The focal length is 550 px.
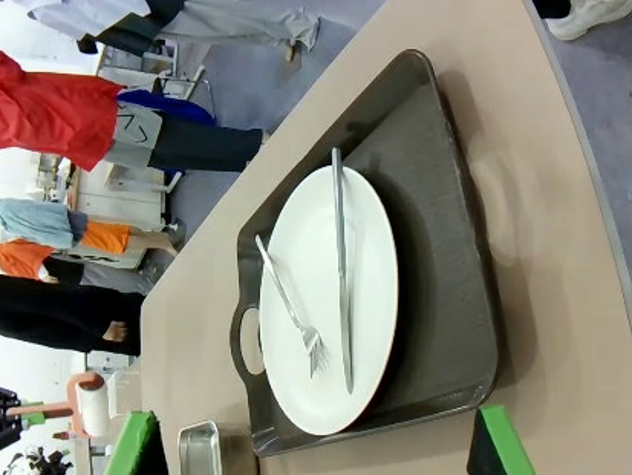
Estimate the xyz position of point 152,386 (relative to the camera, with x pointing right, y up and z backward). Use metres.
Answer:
(-0.364, -0.326, -1.161)

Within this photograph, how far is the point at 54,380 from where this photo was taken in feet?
11.36

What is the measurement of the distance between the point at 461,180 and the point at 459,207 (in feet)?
0.09

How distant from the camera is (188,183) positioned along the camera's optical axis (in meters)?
4.18

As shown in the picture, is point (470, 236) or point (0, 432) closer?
point (470, 236)

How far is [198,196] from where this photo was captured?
12.887 ft

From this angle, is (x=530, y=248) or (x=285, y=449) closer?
(x=530, y=248)

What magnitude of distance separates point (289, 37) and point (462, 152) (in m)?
2.28

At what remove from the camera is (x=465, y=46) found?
425mm

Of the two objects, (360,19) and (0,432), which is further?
(360,19)

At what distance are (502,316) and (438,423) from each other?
10.2 cm

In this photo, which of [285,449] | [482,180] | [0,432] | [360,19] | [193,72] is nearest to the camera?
[482,180]

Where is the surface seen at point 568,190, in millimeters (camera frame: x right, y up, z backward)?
(159, 31, -325)

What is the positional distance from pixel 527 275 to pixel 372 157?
0.20m

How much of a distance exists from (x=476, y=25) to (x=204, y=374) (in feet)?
2.21

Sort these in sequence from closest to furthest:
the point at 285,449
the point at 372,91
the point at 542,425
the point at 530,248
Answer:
1. the point at 542,425
2. the point at 530,248
3. the point at 372,91
4. the point at 285,449

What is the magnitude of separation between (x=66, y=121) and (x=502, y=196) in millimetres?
2035

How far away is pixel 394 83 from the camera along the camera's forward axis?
1.520ft

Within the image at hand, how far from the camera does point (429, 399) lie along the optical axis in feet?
1.32

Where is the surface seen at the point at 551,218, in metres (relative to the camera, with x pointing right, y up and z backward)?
(0.151, 0.014, -0.335)

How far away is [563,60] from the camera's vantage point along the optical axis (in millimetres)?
1274

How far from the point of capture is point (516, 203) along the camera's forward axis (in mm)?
363

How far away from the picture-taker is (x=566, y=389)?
304mm
